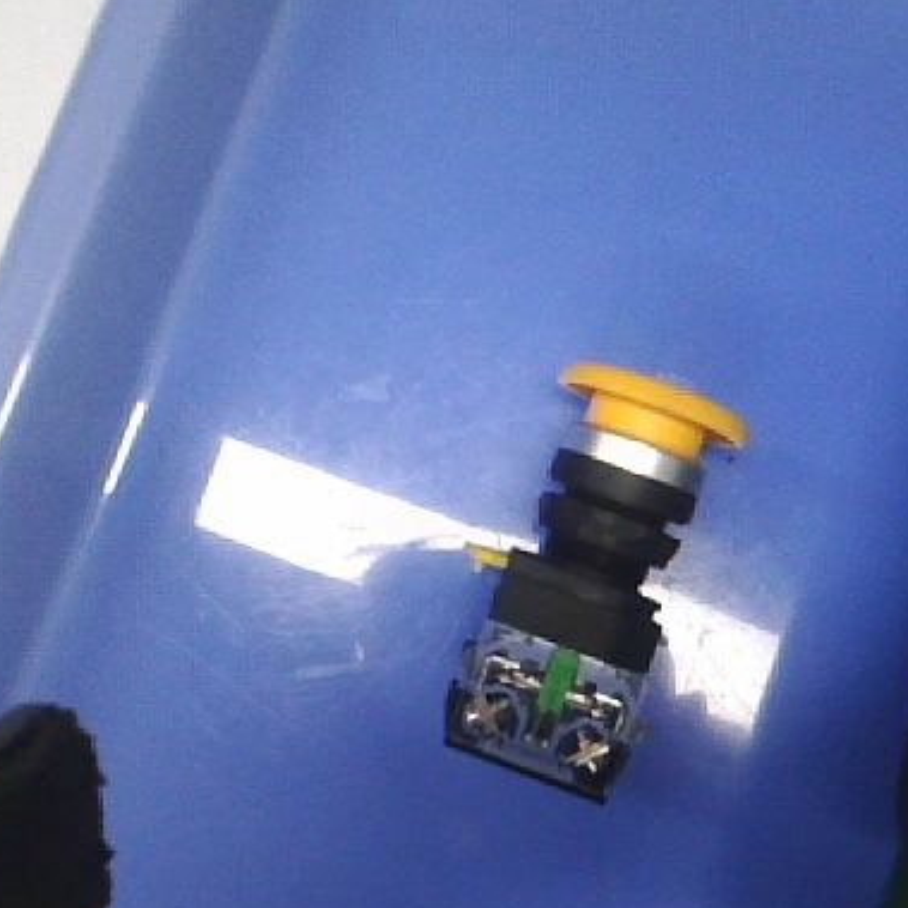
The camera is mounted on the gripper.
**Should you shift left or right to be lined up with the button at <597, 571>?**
right

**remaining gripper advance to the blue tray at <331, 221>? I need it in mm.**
155

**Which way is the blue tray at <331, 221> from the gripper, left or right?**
left

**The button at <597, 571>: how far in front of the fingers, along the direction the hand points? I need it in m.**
0.102

